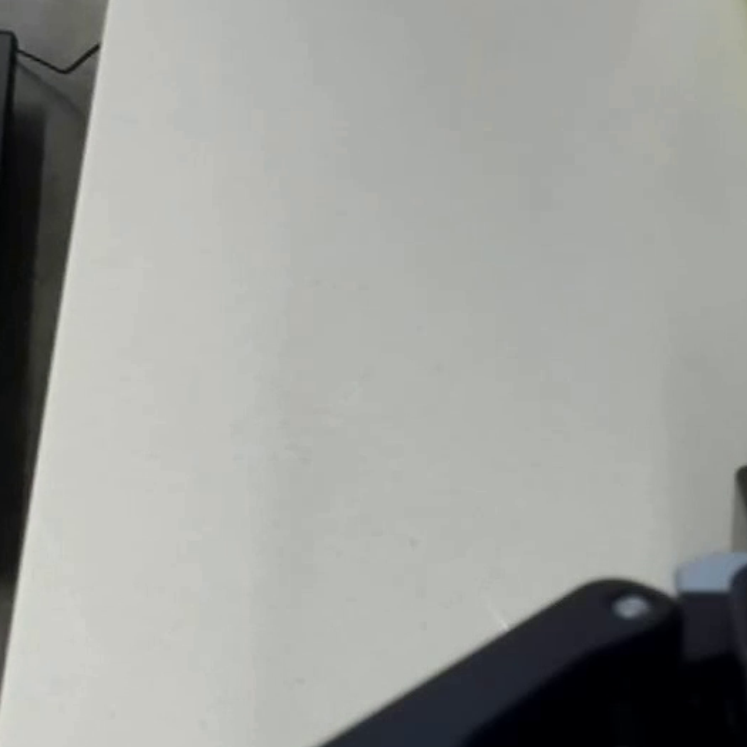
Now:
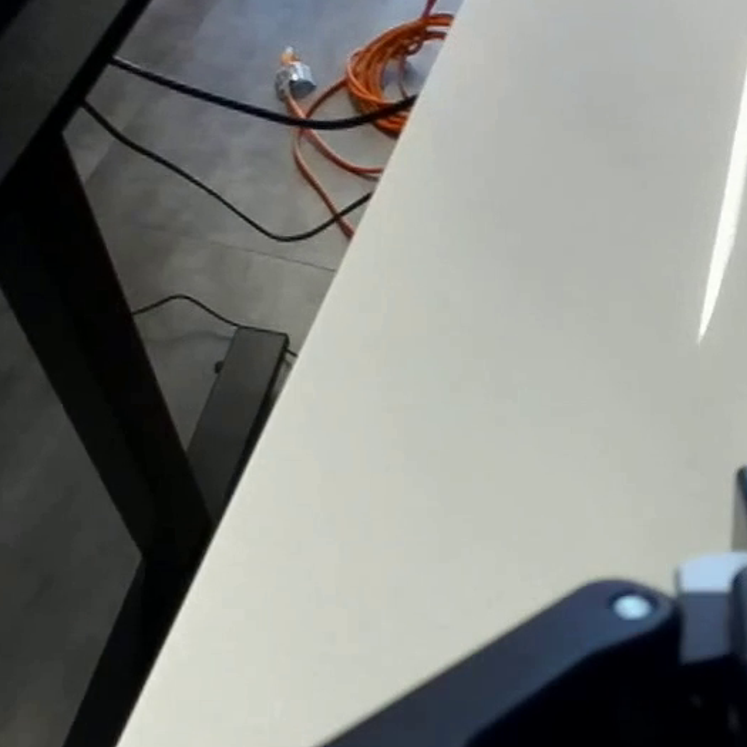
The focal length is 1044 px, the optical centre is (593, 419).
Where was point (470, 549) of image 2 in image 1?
[330, 325]
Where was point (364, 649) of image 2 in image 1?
[246, 444]
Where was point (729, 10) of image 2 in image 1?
out of view
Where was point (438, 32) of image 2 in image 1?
out of view
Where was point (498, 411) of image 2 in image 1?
[327, 169]
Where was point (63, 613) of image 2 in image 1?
out of view
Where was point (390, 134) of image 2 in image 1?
out of view
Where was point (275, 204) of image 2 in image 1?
out of view
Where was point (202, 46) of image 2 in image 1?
out of view
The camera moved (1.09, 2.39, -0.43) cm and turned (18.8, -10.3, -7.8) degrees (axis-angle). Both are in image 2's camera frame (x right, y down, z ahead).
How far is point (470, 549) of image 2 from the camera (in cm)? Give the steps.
In image 1: (330, 325)
Lens distortion: small
Without the rotation = (330, 325) rotated by (-18.8, 10.3, 7.8) degrees = (512, 648)
Disparity in y = 648 - 549 = 99 px
Pixels from centre = 648 - 419 = 229 px
Depth = (focal length * move down - pixels from centre * move ahead) / disparity = (1044 * 2.39 - 229 * (-0.43)) / 99 = (2495.16 - (-98.47)) / 99 = 2593.63 / 99 = 26.2 cm
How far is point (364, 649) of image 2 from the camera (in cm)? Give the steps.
In image 1: (246, 444)
Lens distortion: small
Without the rotation = (246, 444) rotated by (-18.8, 10.3, 7.8) degrees = (408, 756)
Disparity in y = 756 - 649 = 107 px
Pixels from centre = 756 - 419 = 337 px
Depth = (focal length * move down - pixels from centre * move ahead) / disparity = (1044 * 2.39 - 337 * (-0.43)) / 107 = (2495.16 - (-144.91)) / 107 = 2640.07 / 107 = 24.7 cm
